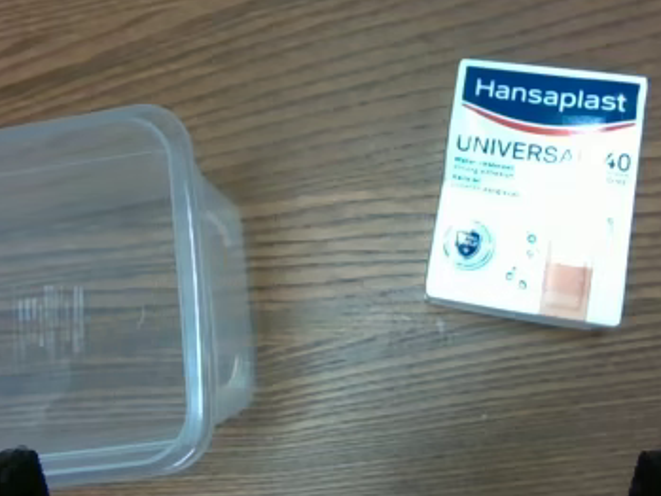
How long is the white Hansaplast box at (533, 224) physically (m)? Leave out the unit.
0.109
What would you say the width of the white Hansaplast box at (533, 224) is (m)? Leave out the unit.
0.077
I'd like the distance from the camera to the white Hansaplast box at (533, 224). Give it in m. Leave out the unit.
0.257
